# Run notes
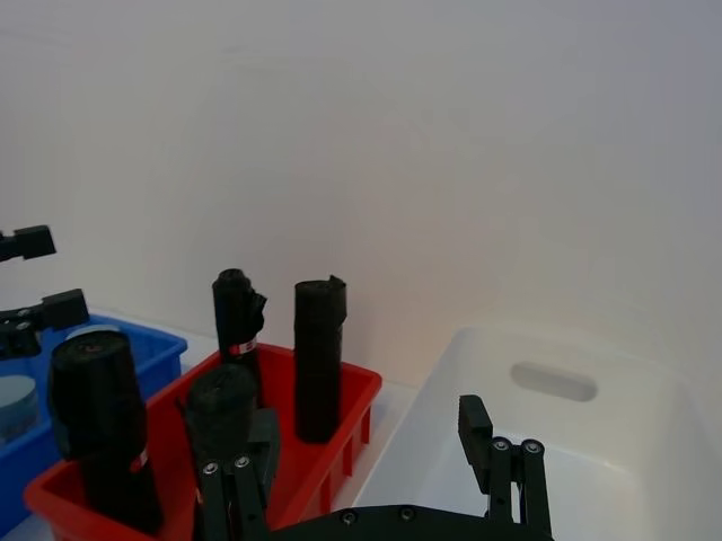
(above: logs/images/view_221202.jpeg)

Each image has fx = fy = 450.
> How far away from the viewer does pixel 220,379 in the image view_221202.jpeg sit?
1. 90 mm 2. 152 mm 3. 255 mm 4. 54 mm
3
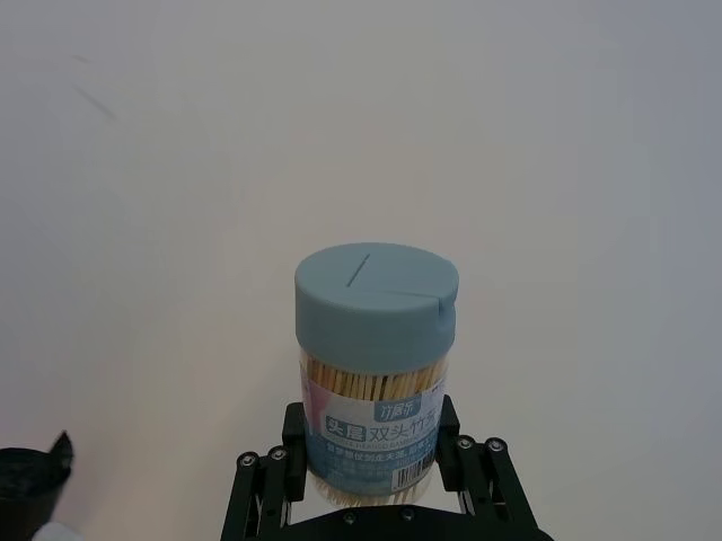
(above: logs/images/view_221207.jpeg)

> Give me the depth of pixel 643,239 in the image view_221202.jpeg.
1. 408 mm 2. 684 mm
1
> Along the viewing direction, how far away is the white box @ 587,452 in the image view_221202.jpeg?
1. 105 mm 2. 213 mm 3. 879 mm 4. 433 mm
4
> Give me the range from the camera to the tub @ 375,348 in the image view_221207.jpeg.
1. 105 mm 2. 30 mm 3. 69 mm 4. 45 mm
1
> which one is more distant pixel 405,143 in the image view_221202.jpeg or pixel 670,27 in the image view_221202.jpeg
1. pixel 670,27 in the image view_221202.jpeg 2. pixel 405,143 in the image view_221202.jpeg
2
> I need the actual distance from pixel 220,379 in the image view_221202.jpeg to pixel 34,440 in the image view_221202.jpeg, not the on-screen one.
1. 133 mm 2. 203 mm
2
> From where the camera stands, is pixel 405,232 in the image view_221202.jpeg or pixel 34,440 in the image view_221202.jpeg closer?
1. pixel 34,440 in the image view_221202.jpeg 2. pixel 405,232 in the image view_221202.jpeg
1
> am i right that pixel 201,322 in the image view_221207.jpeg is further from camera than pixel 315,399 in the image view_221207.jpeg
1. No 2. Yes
2
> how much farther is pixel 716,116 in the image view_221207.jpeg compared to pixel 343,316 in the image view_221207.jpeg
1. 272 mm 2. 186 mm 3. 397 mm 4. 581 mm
2
